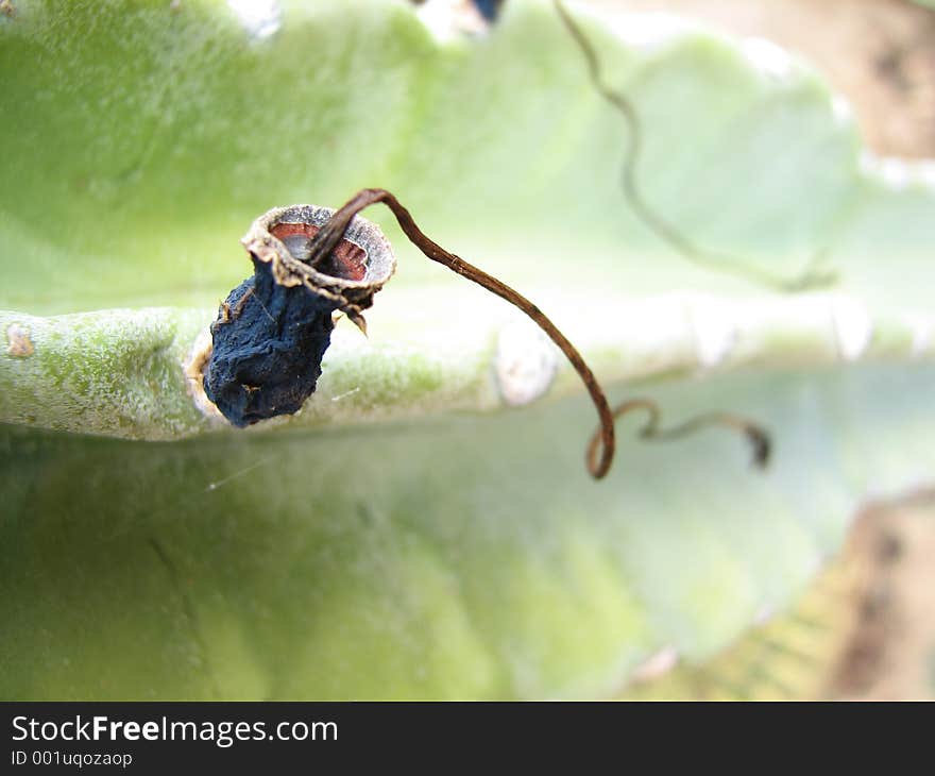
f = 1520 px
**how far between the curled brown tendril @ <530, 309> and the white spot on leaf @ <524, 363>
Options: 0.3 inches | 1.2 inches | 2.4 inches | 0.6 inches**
1.2 inches

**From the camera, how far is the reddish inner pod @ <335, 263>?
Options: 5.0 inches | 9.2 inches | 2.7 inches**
5.0 inches

